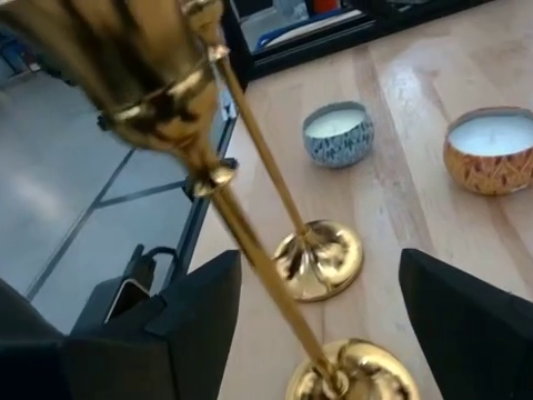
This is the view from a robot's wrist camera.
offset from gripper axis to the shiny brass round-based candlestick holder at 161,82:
Left: 33 mm, up: 53 mm
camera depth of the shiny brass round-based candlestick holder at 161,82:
65 mm
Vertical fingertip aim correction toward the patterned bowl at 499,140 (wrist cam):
Up
